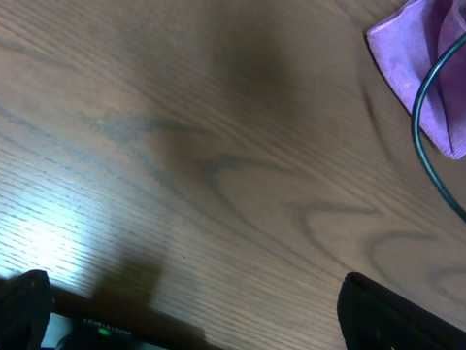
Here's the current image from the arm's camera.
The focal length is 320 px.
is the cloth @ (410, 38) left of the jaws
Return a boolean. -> false
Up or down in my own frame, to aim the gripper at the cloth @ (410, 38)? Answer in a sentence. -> To aim directly at the cloth @ (410, 38), the end effector must shift, in its own frame, up.
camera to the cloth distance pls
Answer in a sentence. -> Along the camera's viewing axis, the cloth is 35.3 cm out.
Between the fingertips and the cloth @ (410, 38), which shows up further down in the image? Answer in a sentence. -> The fingertips are further down in the image.
